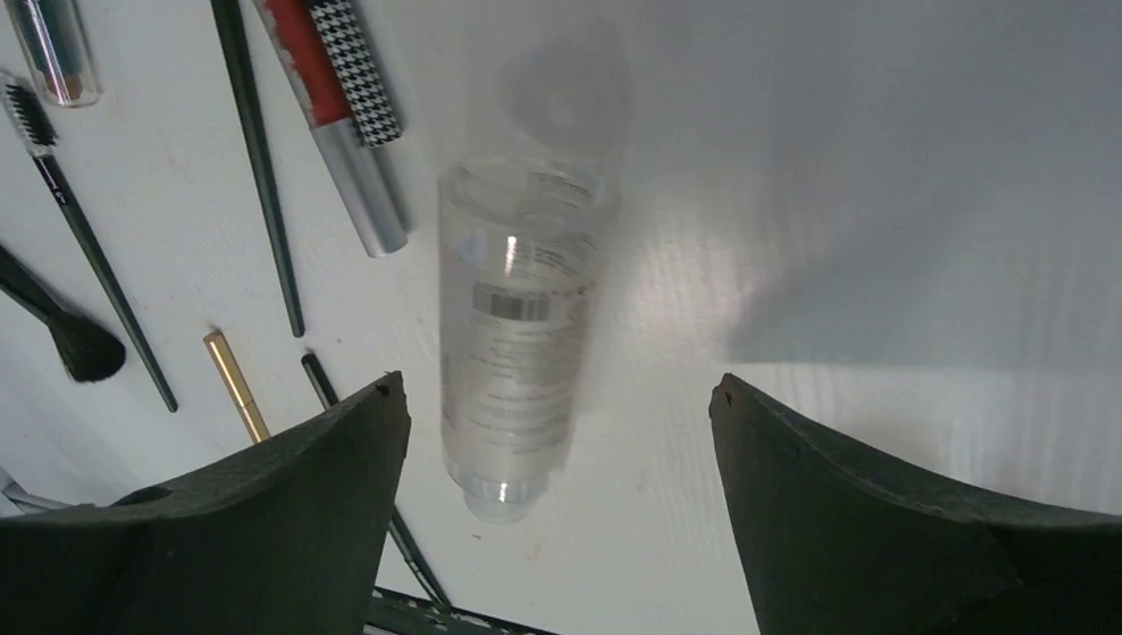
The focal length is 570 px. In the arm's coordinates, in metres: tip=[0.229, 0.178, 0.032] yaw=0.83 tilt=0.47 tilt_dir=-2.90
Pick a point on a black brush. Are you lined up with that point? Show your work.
Black brush: at (91, 351)
Spot straight below the gripper: (559, 382)
Gap right in the image ≈ -0.271 m
Gap up in the image ≈ -0.088 m (measured parallel to the ground, though from here the point appears above the landing spot)
Image right, in the arm's axes = (cos(yaw), sin(yaw)) = (cos(0.83), sin(0.83)) = (0.675, 0.738)
Image up, in the arm's axes = (-sin(yaw), cos(yaw)) = (-0.738, 0.675)
Move = gap right × image right + gap up × image up = -0.271 × (0.675, 0.738) + (-0.088) × (-0.738, 0.675) = (-0.118, -0.259) m
Goal = tip + move = (0.229, 0.178) + (-0.118, -0.259) = (0.111, -0.081) m
Distance to move = √((-0.118)² + (-0.259)²) = 0.285 m
Lined up (within 0.02 m)? 0.285 ≥ 0.02, so no
